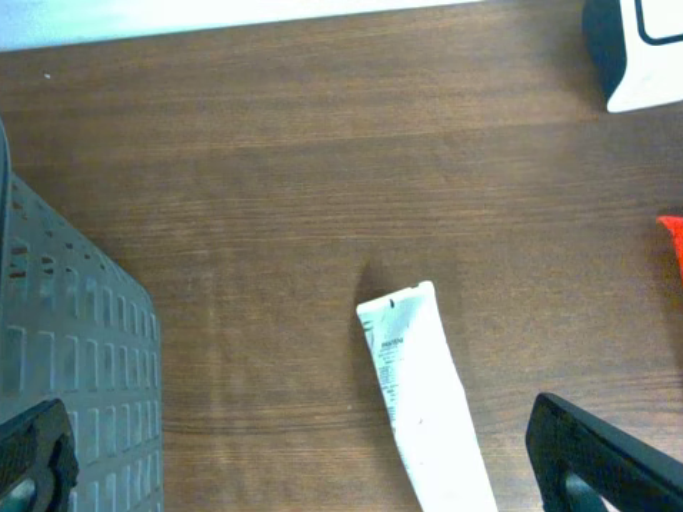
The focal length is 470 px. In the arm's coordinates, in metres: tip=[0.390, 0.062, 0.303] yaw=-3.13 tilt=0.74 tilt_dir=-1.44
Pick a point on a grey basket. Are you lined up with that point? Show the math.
Grey basket: pixel (2, 322)
Where the gripper would land if lowered straight down: (339, 401)
Error right in the picture: about -0.101 m
Error up in the picture: about 0.026 m
Picture right, in the arm's axes = (cos(yaw), sin(yaw)) = (cos(-3.13), sin(-3.13)) = (-1.000, -0.012)
Picture up, in the arm's axes = (-sin(yaw), cos(yaw)) = (0.012, -1.000)
Move = error right * picture right + error up * picture up = -0.101 * (-1.000, -0.012) + 0.026 * (0.012, -1.000) = (0.101, -0.025) m
Target = tip + move = (0.390, 0.062) + (0.101, -0.025) = (0.491, 0.037) m
Length of the move = sqrt(0.101^2 + (-0.025)^2) = 0.104 m
Lined up (within 0.02 m)? 0.104 >= 0.02, so no
